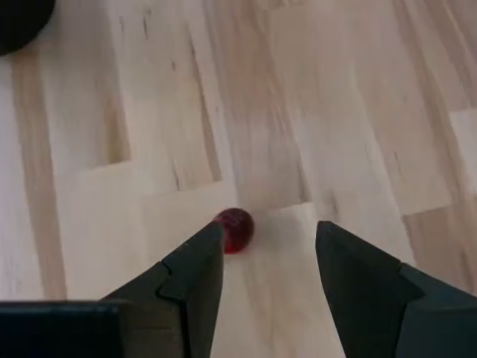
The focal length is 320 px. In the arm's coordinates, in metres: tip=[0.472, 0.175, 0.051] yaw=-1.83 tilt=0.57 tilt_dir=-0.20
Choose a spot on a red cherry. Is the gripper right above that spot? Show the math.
Red cherry: pixel (235, 218)
Where the gripper would land: (271, 244)
Error right in the picture ~ -0.018 m
Error up in the picture ~ 0.012 m
Picture right, in the arm's axes = (cos(yaw), sin(yaw)) = (cos(-1.83), sin(-1.83)) = (-0.256, -0.967)
Picture up, in the arm's axes = (-sin(yaw), cos(yaw)) = (0.967, -0.256)
Move = error right * picture right + error up * picture up = -0.018 * (-0.256, -0.967) + 0.012 * (0.967, -0.256) = (0.016, 0.014) m
Target = tip + move = (0.472, 0.175) + (0.016, 0.014) = (0.488, 0.189) m
Length of the move = sqrt(0.016**2 + 0.014**2) = 0.021 m
Lined up (within 0.02 m)? 0.021 >= 0.02, so no
